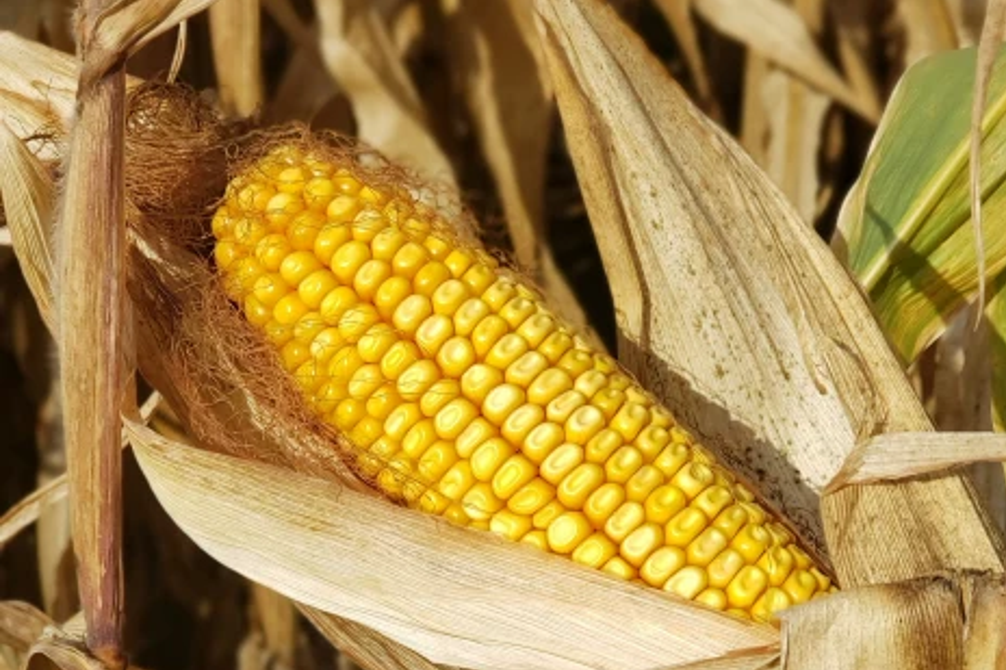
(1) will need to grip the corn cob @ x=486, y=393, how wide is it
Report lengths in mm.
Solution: 56 mm wide.
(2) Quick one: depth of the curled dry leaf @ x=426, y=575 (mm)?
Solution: About 538 mm.
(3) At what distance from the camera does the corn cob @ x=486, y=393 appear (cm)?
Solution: Looks like 55.3 cm.
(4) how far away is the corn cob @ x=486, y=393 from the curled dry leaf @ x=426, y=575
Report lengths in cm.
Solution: approx 4.6 cm
